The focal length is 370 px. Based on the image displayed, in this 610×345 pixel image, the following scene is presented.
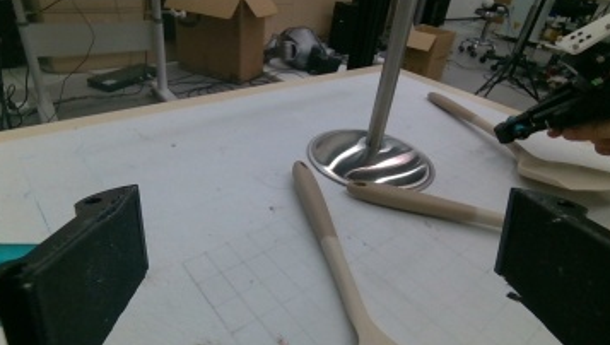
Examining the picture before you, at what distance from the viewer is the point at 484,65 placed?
345.0 cm

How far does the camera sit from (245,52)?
233.6cm

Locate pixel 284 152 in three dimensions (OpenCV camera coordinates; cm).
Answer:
(-2.5, -2.3, 43.4)

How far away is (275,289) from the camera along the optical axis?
0.263 metres

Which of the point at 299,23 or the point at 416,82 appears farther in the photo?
the point at 299,23

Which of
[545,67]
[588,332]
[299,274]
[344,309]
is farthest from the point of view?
[545,67]

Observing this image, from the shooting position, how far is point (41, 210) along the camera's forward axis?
0.978 ft

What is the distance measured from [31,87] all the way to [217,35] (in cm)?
106.6

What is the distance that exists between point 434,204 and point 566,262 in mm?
285

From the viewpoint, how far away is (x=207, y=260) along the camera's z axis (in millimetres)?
277

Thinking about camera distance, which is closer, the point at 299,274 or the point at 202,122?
the point at 299,274

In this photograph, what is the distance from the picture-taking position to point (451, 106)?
60.6 centimetres

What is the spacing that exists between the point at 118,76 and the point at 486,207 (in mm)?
2309

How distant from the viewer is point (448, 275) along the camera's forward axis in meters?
0.298

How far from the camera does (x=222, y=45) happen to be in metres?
2.313

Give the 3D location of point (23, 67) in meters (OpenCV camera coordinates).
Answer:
(-1.697, -0.633, 2.132)

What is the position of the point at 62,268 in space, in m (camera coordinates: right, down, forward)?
(-0.038, 0.015, 0.056)

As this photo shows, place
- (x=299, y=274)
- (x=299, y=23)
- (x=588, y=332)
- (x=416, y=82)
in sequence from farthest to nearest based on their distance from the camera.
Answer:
(x=299, y=23)
(x=416, y=82)
(x=299, y=274)
(x=588, y=332)

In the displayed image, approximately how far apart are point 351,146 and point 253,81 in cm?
209.8

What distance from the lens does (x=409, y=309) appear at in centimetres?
26.4

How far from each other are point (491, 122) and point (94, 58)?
2369 mm

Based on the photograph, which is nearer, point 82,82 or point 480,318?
point 480,318

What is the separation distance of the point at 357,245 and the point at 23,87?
2.209 meters
